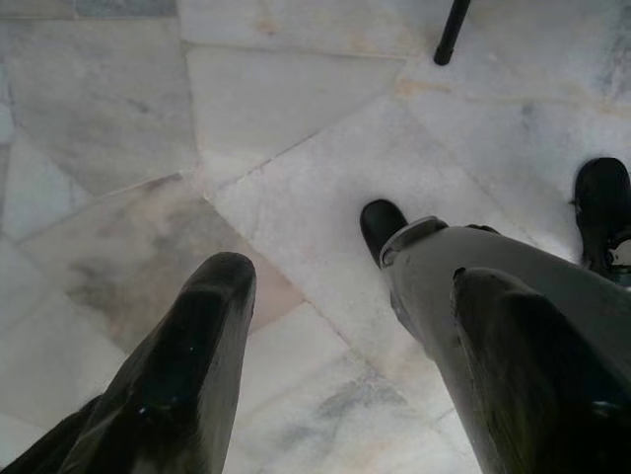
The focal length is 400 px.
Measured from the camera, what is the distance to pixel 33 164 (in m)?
0.661

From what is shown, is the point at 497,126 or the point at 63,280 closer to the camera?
the point at 497,126

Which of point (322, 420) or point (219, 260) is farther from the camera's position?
point (322, 420)

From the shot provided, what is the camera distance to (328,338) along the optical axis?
66.2 centimetres

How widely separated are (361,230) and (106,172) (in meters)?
0.426

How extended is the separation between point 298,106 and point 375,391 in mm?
479

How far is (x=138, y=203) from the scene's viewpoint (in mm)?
657

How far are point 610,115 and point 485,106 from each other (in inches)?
7.12

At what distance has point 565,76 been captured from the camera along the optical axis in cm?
58.5

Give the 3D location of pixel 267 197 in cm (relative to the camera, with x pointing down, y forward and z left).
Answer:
(-6.3, 64.2, 8.5)

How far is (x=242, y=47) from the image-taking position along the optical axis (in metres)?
0.612

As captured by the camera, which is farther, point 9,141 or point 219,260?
point 9,141

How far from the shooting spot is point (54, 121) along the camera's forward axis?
64.8cm

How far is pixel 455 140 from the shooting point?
0.608 meters

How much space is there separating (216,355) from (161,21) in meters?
0.691

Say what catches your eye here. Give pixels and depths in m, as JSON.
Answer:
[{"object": "pale marble floor", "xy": [296, 128], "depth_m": 0.625}]

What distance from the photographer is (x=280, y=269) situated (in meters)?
0.655

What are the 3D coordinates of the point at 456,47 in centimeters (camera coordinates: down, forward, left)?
(-27.8, 59.0, -20.0)
